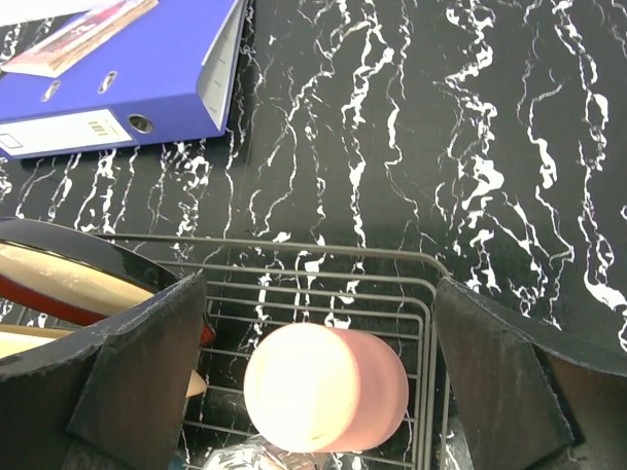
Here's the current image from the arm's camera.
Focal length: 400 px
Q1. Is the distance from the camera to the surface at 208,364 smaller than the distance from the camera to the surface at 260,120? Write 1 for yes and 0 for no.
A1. 1

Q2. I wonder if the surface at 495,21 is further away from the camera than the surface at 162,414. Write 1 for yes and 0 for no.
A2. 1

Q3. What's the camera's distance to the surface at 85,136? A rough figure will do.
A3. Approximately 488 millimeters.

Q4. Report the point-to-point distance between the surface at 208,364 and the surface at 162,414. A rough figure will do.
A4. Approximately 275 millimeters.

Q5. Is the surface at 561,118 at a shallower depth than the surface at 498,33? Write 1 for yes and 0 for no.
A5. 1

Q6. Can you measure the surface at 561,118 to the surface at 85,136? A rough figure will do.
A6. Approximately 525 millimeters.

